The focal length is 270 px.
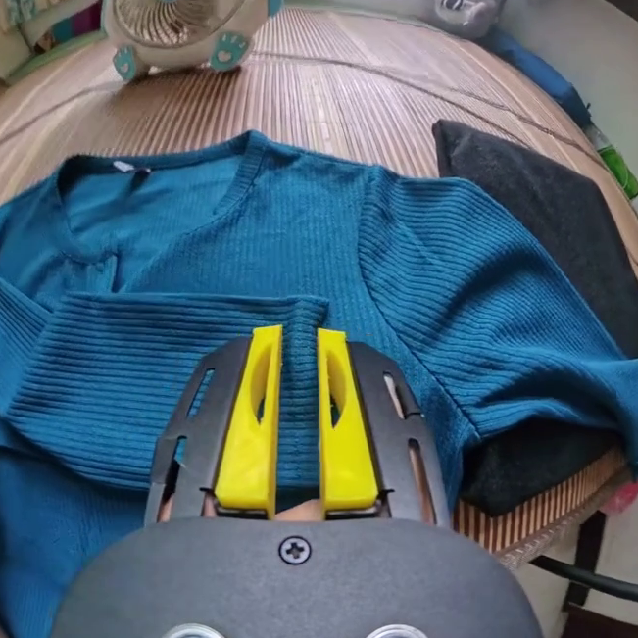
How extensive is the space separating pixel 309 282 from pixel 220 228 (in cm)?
8.6

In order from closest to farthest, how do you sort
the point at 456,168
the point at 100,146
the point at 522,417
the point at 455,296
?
1. the point at 522,417
2. the point at 455,296
3. the point at 456,168
4. the point at 100,146

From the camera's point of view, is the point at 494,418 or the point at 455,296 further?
the point at 455,296

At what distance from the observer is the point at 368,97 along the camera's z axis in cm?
31.9

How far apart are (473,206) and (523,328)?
0.10 m

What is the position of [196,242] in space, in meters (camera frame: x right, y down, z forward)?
(-0.096, -0.062, 0.200)

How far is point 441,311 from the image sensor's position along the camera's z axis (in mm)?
177

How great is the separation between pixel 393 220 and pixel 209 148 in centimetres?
20.3

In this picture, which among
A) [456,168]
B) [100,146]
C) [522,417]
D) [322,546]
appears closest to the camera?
[322,546]

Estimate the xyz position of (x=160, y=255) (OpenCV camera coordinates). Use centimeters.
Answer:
(-12.2, -5.1, 18.8)

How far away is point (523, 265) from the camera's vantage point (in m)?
0.19

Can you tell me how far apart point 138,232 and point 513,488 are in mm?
355

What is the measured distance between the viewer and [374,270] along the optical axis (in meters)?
0.21

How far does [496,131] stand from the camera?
346 mm

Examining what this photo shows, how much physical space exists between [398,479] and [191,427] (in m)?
0.06

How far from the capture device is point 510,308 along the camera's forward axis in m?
0.18

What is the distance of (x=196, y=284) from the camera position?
0.617 ft

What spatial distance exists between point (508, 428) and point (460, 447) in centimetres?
3.1

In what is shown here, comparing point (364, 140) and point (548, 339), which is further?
point (364, 140)

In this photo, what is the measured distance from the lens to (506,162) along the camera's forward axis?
0.734ft

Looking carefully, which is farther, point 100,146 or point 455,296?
point 100,146

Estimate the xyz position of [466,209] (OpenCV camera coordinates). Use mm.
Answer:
(119, -90, 195)

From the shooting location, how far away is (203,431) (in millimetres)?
69
